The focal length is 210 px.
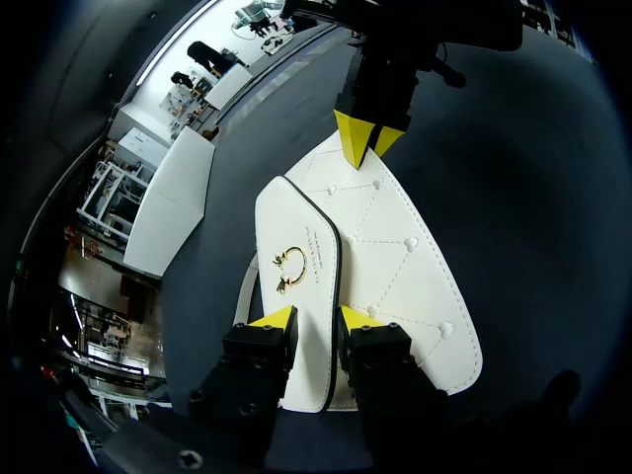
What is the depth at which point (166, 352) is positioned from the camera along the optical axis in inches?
14.04

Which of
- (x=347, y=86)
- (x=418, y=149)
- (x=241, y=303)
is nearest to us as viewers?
(x=347, y=86)

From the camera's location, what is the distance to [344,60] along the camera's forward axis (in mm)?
383

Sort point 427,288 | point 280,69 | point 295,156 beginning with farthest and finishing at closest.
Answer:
point 280,69 → point 295,156 → point 427,288

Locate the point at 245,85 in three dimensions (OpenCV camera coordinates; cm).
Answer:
(-45.1, -96.4, 103.5)

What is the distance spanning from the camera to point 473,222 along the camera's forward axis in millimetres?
131

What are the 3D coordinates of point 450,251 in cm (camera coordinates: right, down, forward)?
(10.4, 1.2, 13.7)

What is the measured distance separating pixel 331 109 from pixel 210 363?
45.2cm

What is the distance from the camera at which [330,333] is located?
0.110m

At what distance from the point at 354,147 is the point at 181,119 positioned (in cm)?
571.1

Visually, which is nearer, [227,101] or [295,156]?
[295,156]

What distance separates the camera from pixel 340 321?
0.101 m

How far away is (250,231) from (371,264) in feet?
0.725

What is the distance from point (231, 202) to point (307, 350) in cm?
32.8

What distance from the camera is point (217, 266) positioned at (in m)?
0.319

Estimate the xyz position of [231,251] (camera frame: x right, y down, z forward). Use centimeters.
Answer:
(-13.2, 2.5, 30.9)

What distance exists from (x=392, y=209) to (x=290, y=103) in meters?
0.435

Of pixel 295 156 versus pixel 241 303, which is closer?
pixel 241 303

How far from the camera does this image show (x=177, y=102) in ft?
11.099

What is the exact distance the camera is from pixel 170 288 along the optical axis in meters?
0.441

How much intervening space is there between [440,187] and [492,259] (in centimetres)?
7.8

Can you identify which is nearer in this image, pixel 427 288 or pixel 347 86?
pixel 427 288

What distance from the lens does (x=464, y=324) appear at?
0.072 meters
